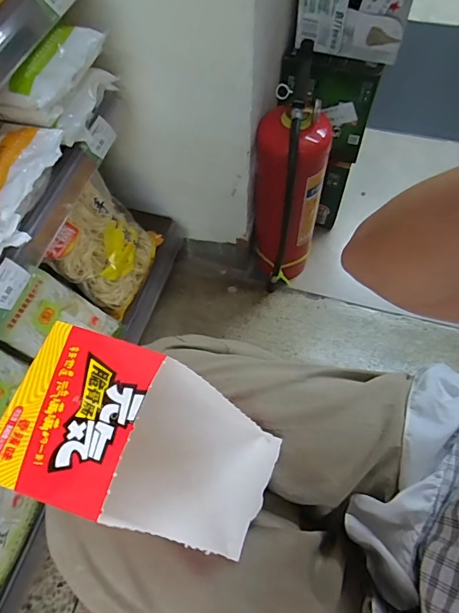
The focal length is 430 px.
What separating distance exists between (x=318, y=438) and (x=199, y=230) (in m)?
0.687

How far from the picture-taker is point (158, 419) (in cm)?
41.0

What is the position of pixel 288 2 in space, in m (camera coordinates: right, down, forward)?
(0.100, -0.518, 0.738)

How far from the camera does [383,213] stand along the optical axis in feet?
0.964

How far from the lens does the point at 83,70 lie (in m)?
0.555

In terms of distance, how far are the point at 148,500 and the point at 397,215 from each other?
31.3cm

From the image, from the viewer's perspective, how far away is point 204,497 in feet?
1.289

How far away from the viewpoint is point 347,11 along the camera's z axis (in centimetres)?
75.0

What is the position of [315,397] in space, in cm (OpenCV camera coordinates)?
(8.7, 9.1, 43.4)

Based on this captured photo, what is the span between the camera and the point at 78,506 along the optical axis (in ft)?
0.839

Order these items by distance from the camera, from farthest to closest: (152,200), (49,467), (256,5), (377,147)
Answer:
(377,147) → (152,200) → (256,5) → (49,467)

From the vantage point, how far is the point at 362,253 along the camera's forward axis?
0.965 ft

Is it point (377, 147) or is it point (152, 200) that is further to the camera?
point (377, 147)

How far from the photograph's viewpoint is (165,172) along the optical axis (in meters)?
0.882

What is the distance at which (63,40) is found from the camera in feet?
1.787

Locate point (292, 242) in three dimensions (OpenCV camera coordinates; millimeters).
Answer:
(138, -139, 944)

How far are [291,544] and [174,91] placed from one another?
0.701m

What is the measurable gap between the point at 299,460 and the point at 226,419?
84 millimetres

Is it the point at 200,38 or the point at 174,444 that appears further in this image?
the point at 200,38

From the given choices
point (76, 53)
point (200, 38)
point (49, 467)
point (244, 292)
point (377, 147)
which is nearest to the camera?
point (49, 467)

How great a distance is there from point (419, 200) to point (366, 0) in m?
0.654

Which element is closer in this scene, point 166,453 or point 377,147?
point 166,453

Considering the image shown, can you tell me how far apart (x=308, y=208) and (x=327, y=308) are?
0.870 feet
